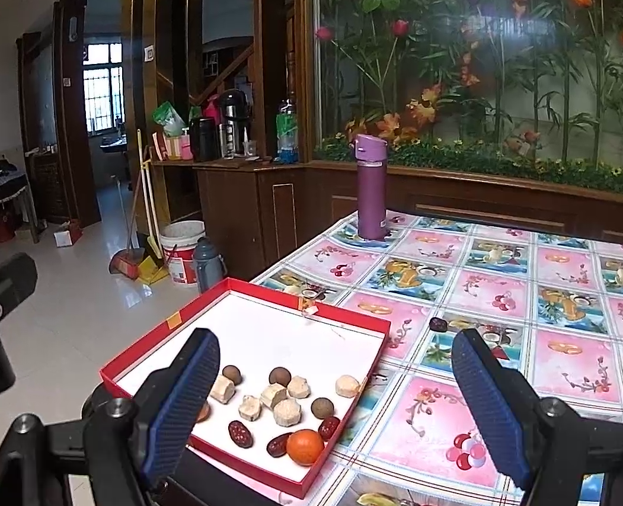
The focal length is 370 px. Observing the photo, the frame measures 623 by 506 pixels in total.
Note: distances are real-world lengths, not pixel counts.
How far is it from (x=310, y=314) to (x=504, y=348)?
10.61 inches

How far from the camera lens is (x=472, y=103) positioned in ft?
4.379

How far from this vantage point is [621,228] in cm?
111.3

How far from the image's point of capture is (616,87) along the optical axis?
100.1 centimetres

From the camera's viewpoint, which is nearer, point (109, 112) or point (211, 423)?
point (211, 423)

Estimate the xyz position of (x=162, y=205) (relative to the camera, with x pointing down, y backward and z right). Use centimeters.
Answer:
(-29.7, -223.8, -98.0)

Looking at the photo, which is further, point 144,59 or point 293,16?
point 144,59

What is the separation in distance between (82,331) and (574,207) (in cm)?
242.6

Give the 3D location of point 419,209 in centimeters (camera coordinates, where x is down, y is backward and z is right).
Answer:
(-18.8, -153.4, 47.1)

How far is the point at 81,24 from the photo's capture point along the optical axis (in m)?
2.600

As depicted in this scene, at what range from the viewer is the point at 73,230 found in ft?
9.521

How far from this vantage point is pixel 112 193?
13.092ft

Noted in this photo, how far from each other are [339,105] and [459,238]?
1.122 m

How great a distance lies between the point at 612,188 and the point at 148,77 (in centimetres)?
255.7

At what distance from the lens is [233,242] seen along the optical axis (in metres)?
1.946

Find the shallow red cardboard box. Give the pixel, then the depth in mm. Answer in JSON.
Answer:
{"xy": [141, 351], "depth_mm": 410}

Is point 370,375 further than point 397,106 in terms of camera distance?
No

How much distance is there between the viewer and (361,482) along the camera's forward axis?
0.274 meters
